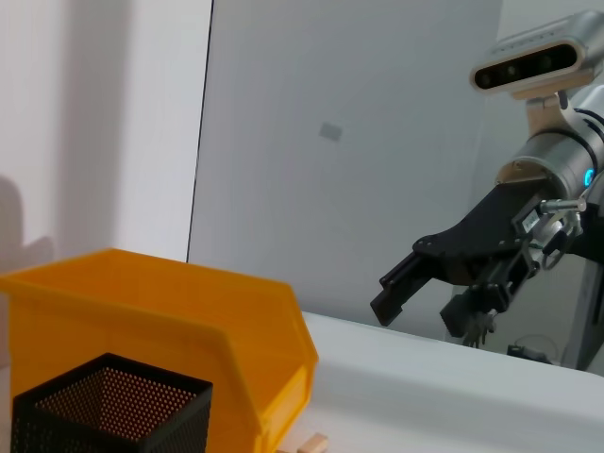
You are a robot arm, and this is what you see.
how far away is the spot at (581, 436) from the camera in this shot ~54.7 centimeters
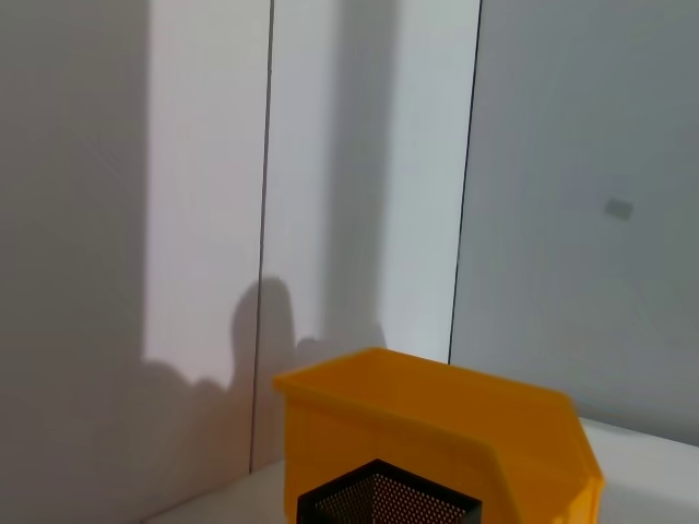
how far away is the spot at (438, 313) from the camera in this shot ~88.9 centimeters
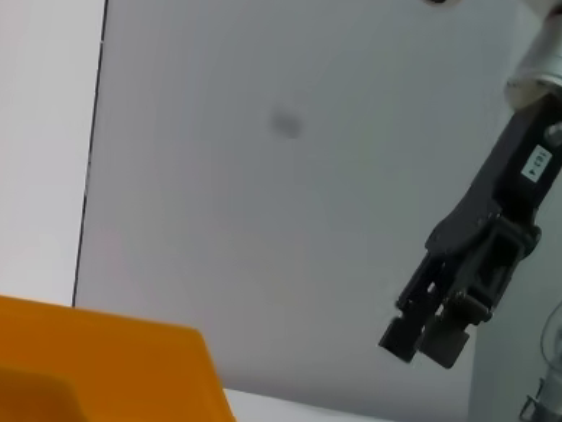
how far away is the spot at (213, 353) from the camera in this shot ~85.8 centimeters
